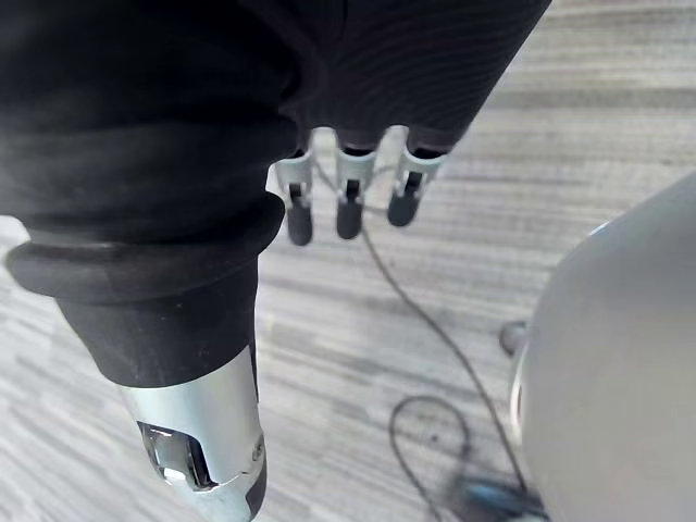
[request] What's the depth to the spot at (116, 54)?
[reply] 38 mm
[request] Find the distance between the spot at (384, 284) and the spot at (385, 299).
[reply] 29 mm
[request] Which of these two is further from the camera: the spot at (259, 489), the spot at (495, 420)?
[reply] the spot at (495, 420)
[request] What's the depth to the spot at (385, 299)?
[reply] 634 mm
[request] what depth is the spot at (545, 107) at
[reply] 540 mm
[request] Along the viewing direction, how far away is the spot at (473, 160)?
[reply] 581 mm
